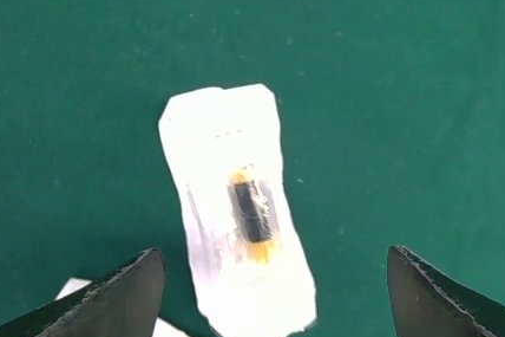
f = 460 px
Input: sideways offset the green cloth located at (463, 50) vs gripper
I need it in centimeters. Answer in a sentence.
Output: Compared with the fingertips, the green cloth located at (463, 50) sits off to the side by 9.7 centimetres to the right.
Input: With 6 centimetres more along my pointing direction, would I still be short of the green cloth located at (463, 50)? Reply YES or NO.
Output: YES
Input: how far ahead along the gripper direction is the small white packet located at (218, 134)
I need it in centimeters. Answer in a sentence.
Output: The axial distance from the jaws to the small white packet located at (218, 134) is 6.4 centimetres.
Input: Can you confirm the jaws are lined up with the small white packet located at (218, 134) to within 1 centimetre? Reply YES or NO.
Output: NO
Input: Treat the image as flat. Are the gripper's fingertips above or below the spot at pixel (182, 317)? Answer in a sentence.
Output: In the image, the gripper's fingertips are above the spot at pixel (182, 317).
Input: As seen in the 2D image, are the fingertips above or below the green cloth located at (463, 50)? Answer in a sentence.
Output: The fingertips appear below the green cloth located at (463, 50) in the 2D image.
